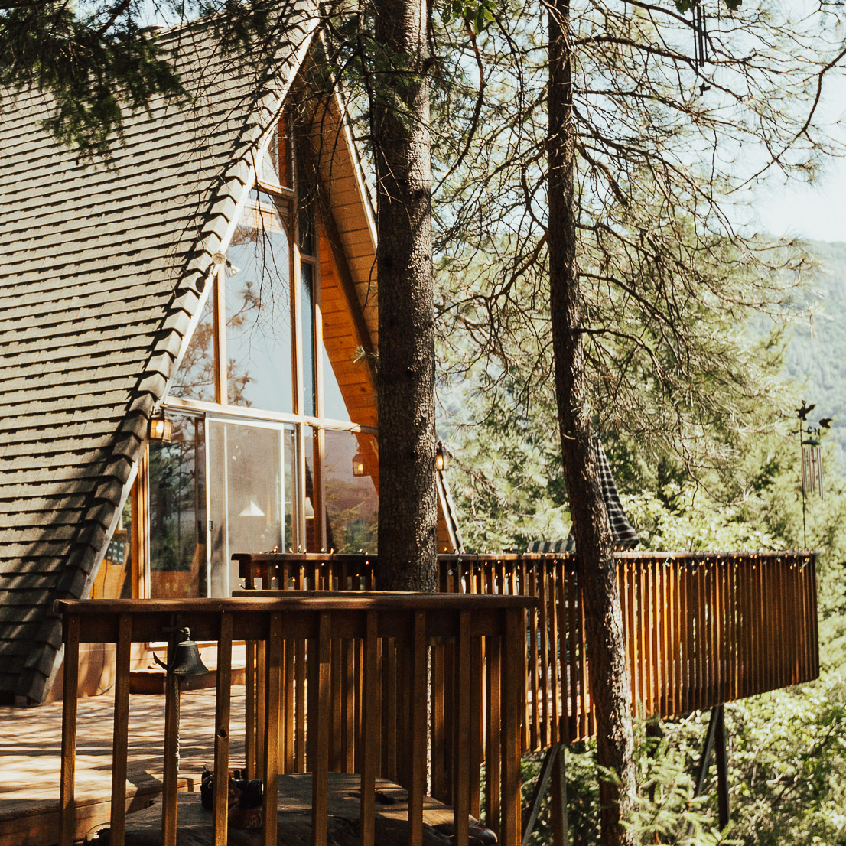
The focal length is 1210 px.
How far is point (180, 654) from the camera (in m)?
3.541
